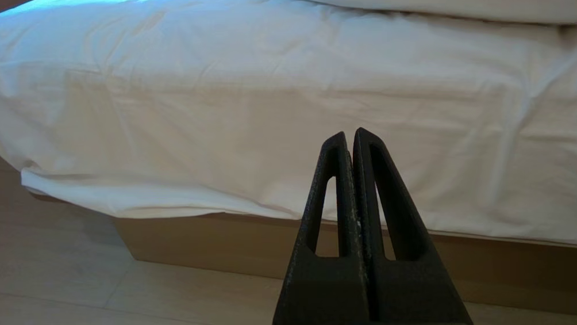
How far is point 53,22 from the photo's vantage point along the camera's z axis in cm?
65.4

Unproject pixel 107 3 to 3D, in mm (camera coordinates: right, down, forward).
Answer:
(-325, -286, 701)

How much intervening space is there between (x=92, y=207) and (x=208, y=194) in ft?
0.732

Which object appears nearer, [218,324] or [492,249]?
[492,249]

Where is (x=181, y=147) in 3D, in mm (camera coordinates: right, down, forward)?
(-163, -23, 592)

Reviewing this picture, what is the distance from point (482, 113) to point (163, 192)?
503mm

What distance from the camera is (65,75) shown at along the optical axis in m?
0.591

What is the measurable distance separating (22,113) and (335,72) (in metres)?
0.527

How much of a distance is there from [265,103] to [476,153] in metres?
0.286

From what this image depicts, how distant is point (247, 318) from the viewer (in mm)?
818

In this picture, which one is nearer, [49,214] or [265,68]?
[265,68]

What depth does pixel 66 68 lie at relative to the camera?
23.10 inches

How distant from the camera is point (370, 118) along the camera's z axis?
1.604 ft

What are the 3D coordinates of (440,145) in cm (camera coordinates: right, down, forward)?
(19.9, -2.2, 48.0)

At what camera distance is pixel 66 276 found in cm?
96.3

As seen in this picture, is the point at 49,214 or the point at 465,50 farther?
the point at 49,214

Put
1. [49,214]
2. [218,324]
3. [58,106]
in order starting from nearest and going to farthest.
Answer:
[58,106], [218,324], [49,214]

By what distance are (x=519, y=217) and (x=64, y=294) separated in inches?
38.50

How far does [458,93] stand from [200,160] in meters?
0.383

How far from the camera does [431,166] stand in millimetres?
500

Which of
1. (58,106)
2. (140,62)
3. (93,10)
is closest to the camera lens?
(140,62)

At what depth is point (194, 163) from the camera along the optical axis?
23.69 inches

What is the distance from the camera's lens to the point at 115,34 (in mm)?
598
